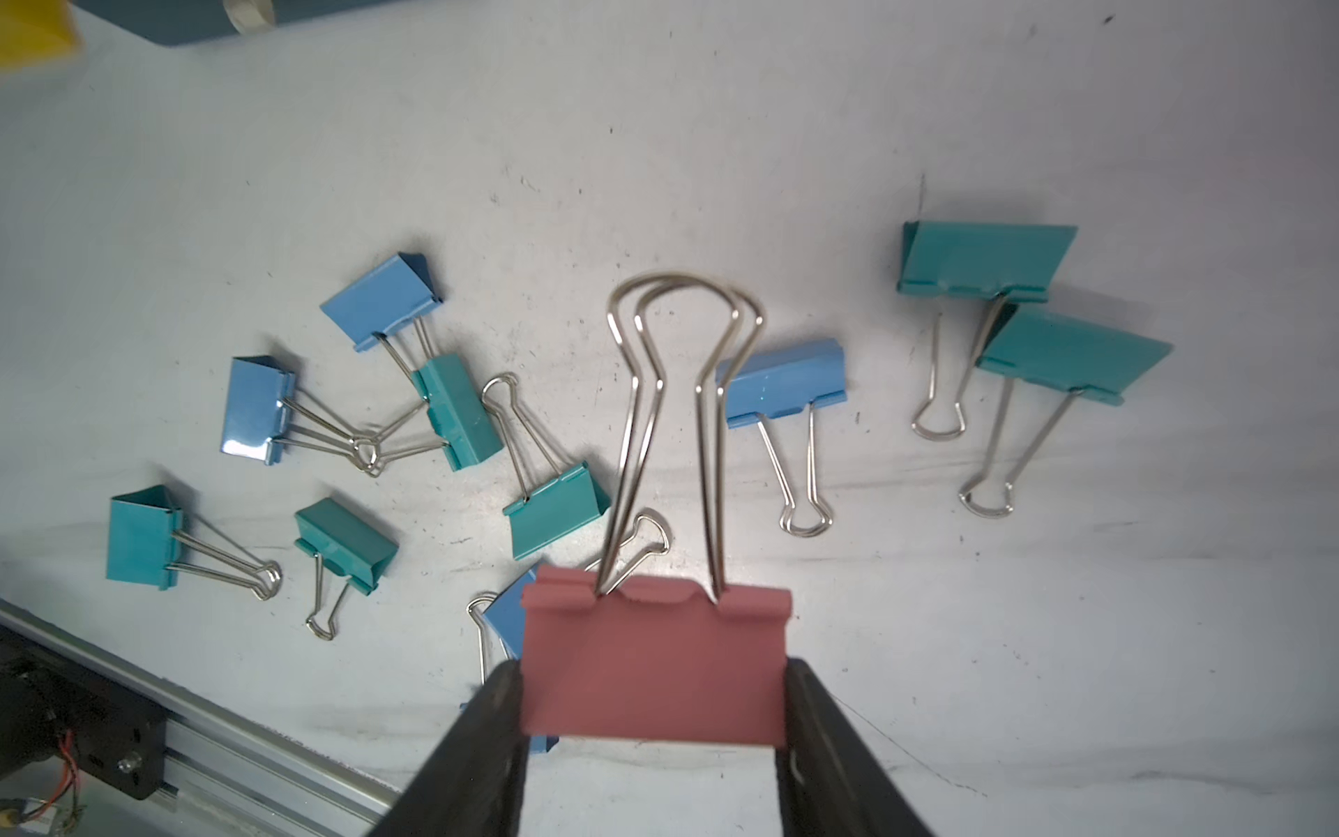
From this camera angle, which side of the pink clip @ [648, 664] should you avoid searching to find the teal clip @ [351, 550]: right or left? Right
The arm must reach the blue clip @ [388, 298], starting from the pink clip @ [648, 664]; which direction across the image is that, left or right? Left
If the image were displayed upside down on a monitor, which of the blue clip @ [388, 298] or the pink clip @ [648, 664] would a viewer see further up the screen? The pink clip
Suppose you skip the blue clip @ [388, 298] except when it is nearer the camera than the pink clip @ [648, 664]. Do you skip the blue clip @ [388, 298]? Yes
With equal real widths, which would appear wider in the image: the pink clip @ [648, 664] or the teal clip @ [351, 550]? The pink clip
Treating the picture as a map oriented with south at the top, which is further south: the blue clip @ [388, 298] or the teal clip @ [351, 550]? The blue clip
